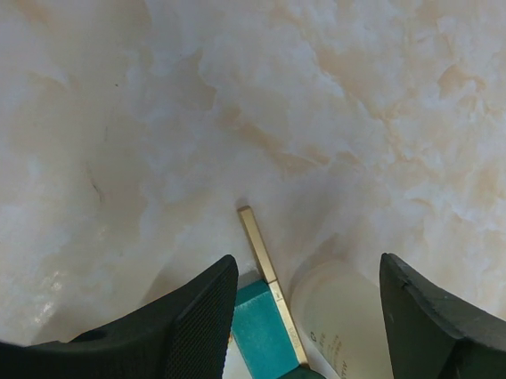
the white bottle at (337, 311) from gripper fingertips: 4 cm.
